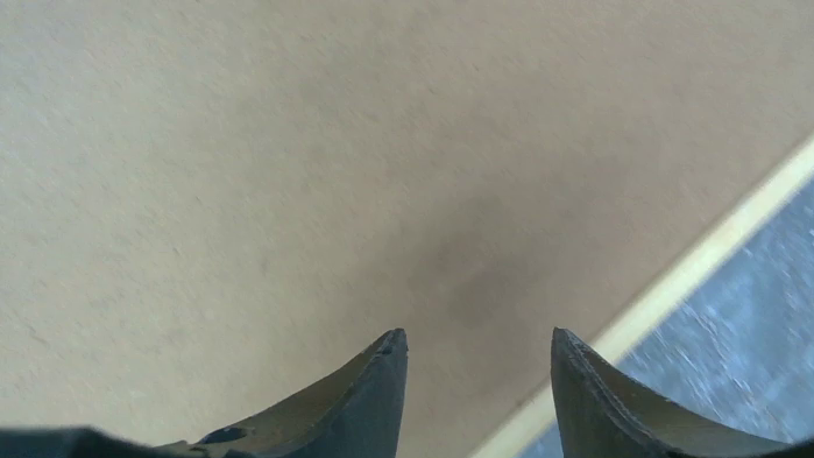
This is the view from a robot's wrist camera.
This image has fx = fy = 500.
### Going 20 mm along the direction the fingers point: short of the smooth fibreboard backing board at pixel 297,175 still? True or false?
true

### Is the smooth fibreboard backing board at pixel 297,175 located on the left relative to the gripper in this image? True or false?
true

